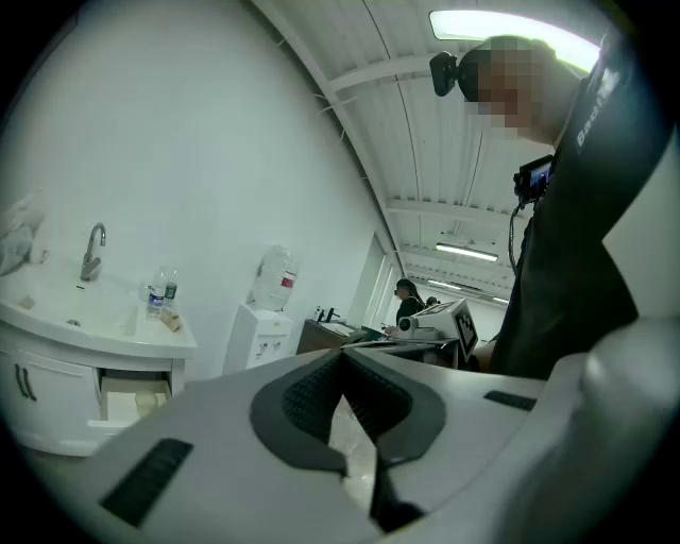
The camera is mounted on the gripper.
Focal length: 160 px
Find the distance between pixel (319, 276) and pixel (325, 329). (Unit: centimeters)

58

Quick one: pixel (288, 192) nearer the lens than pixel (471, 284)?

Yes.

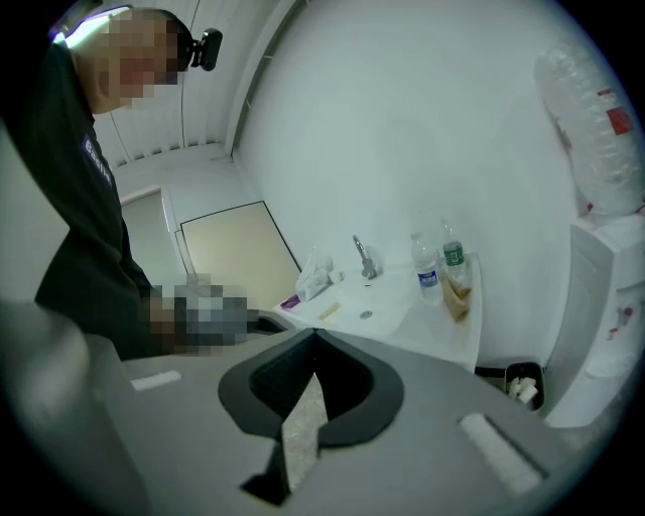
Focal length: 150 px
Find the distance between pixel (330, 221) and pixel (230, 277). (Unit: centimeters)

101

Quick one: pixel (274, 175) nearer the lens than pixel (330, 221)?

No.

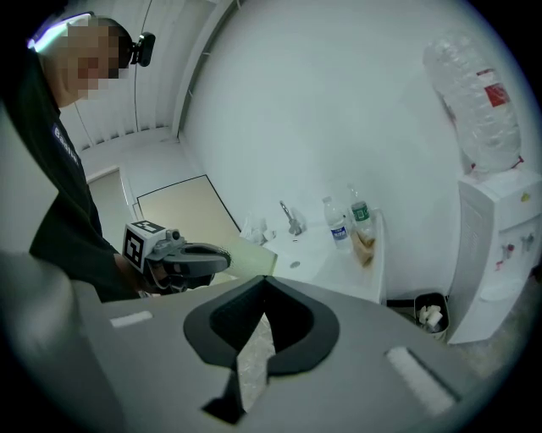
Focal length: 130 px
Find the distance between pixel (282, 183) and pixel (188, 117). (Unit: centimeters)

187

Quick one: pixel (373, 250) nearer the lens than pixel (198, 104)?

Yes.

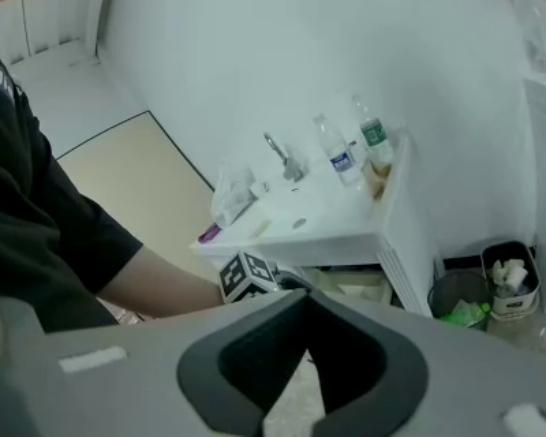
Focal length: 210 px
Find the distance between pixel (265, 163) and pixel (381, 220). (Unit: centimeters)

86

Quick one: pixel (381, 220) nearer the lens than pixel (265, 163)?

Yes.

